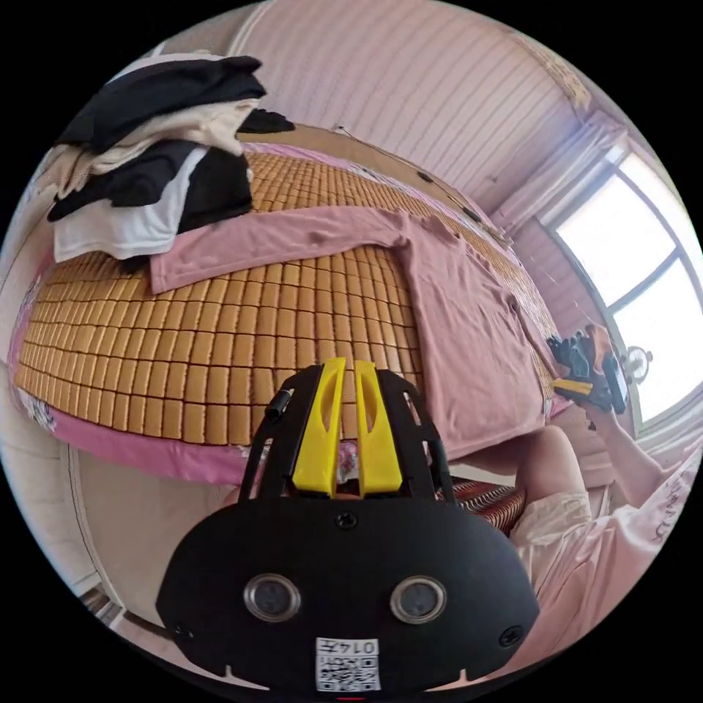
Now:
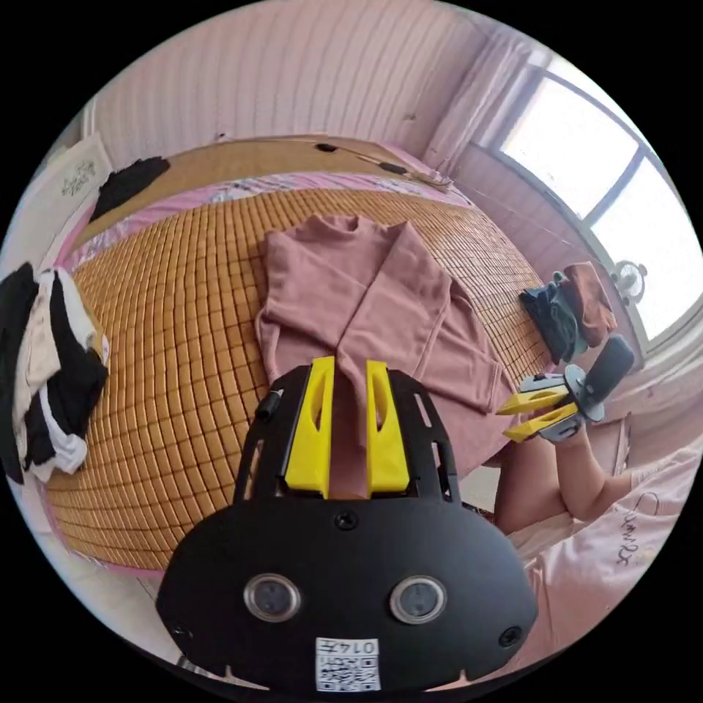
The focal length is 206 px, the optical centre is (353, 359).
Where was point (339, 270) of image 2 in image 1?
[447, 257]
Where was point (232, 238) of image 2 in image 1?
[372, 201]
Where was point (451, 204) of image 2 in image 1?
[508, 259]
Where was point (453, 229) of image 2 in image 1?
[509, 275]
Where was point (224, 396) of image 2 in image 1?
[372, 280]
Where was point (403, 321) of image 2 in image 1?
[483, 305]
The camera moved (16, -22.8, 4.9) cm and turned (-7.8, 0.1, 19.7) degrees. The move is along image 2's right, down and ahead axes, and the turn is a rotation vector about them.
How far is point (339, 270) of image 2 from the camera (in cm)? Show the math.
In image 1: (447, 257)
Lens distortion: too large to triangulate
Estimated depth ≈ 38.3 cm
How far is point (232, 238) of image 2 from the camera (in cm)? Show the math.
In image 1: (372, 201)
Lens distortion: too large to triangulate
Estimated depth ≈ 36.9 cm
